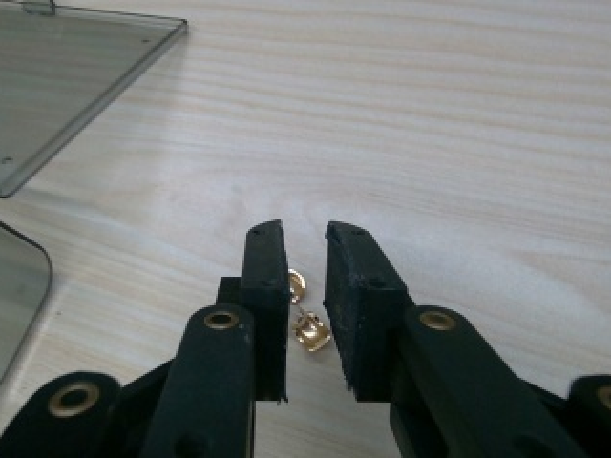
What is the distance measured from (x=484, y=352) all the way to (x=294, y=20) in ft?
0.567

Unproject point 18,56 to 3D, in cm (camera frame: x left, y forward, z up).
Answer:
(14.6, 19.6, 8.8)

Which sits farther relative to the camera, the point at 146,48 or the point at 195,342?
the point at 146,48

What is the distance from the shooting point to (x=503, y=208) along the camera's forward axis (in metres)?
0.145

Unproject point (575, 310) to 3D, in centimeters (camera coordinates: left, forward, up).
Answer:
(-7.9, 13.0, -2.4)

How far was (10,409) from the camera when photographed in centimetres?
12.8

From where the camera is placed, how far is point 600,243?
13.7 cm

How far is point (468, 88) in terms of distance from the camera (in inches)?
6.55

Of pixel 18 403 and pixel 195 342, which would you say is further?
pixel 18 403

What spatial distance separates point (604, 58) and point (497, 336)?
0.118m

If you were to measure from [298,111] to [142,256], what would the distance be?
84 mm

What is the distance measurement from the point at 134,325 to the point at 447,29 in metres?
0.172

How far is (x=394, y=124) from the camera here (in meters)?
0.162

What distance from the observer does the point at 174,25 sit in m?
0.196

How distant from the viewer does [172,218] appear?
0.501 feet

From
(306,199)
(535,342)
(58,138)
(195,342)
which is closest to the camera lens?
(195,342)

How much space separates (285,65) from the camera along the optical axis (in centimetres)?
17.9
